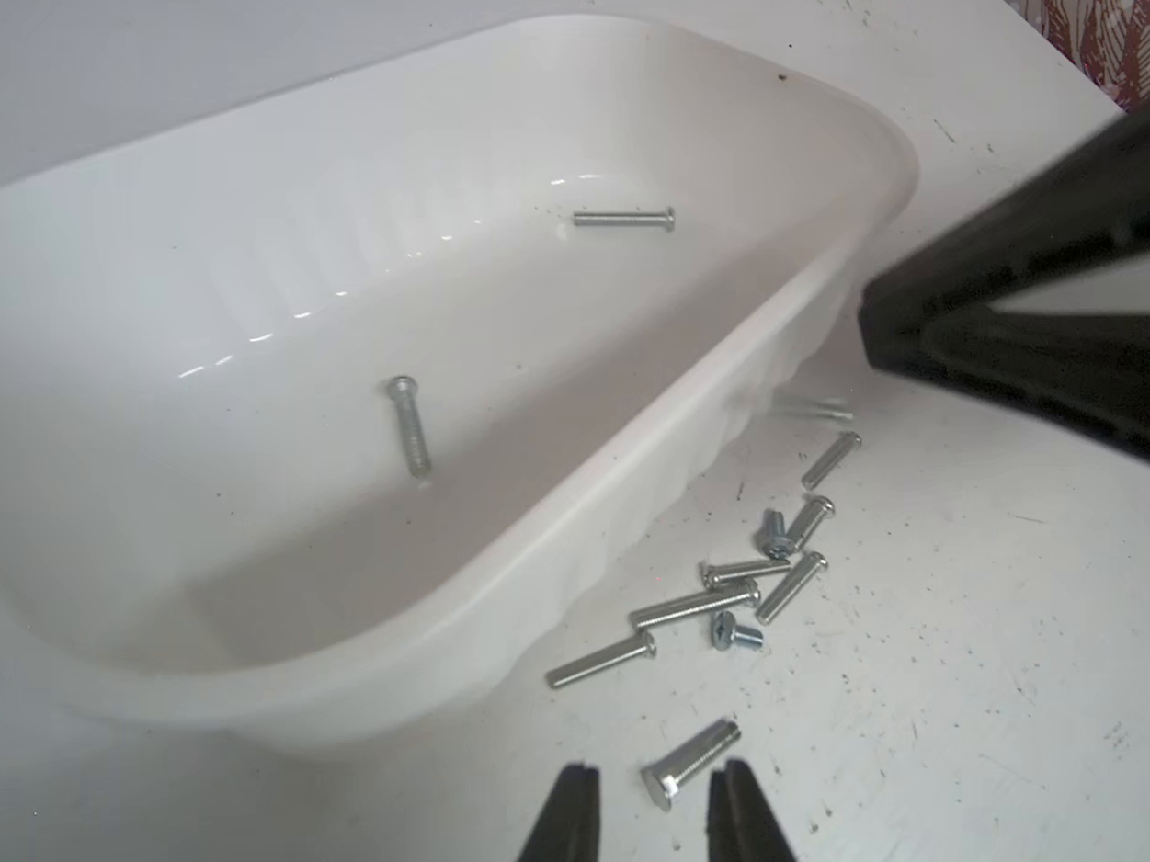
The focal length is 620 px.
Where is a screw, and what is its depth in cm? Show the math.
Location: (402, 386)
Endpoints: (398, 376), (426, 475)
Size in the image = sqrt((426 - 398)^2 + (475 - 376)^2) = 103 px
Physical size ≈ 3.4 cm
Depth = focal length * physical size / size in the image = 620 * 3.4 / 103 = 20.5 cm
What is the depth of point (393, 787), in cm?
16.0
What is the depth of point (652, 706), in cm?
18.8
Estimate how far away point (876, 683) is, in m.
0.212
